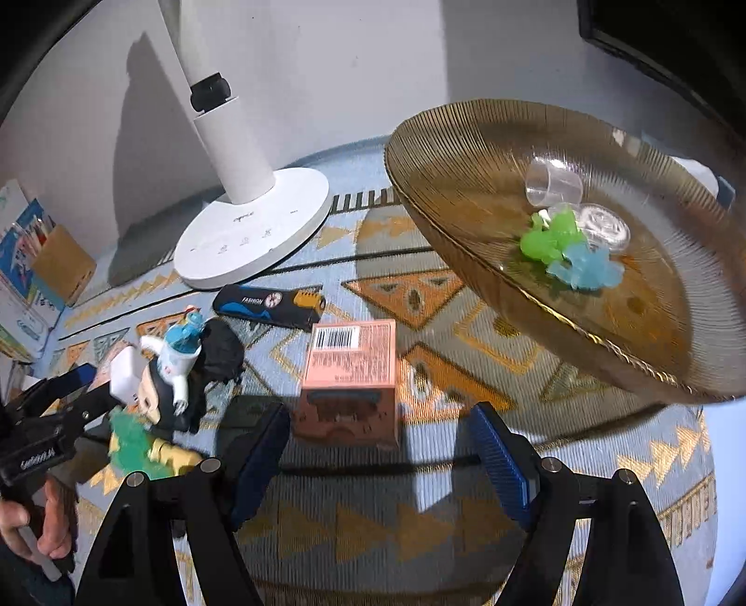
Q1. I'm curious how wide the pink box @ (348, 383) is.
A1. 1.6in

